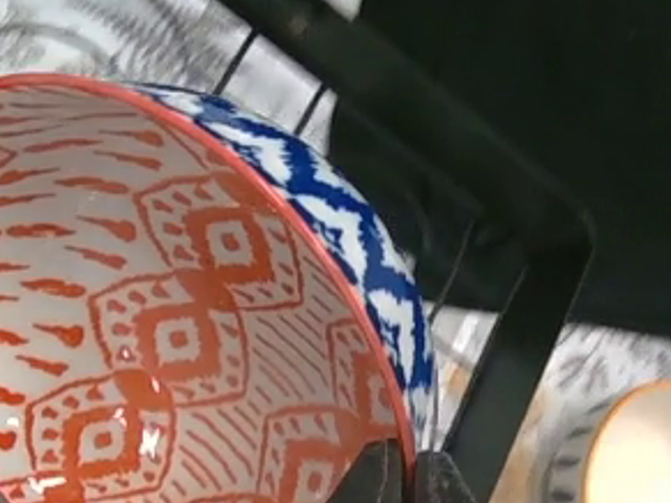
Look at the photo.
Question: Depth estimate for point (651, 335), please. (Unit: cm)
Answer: It's 48.4 centimeters away.

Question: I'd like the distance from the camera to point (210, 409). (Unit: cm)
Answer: About 18.6 centimeters.

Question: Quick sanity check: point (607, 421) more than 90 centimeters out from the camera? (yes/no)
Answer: no

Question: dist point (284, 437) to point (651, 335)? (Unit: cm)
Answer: Roughly 35.5 centimeters in a straight line.

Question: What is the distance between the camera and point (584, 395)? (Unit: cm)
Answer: Around 45.9 centimeters.

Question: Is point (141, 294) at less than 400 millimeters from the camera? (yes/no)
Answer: yes

